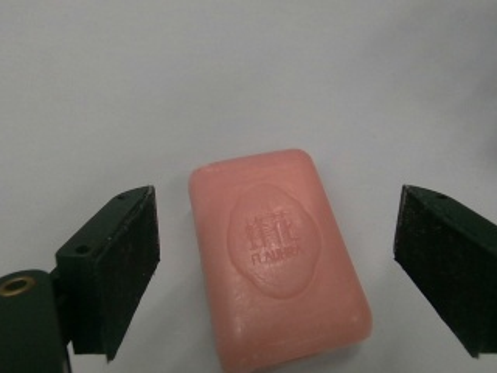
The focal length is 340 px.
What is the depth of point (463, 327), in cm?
7.4
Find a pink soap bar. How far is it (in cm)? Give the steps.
Position in the image: (286, 299)
Opposite edges: (205, 274), (340, 238)
Apparent span = √((340 - 205)² + (274 - 238)²) = 140 px
True span ≈ 4.9 cm
Depth = focal length × true span / apparent span = 340 × 4.9 / 140 = 11.9 cm
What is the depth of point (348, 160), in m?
0.168
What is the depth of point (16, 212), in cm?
15.4
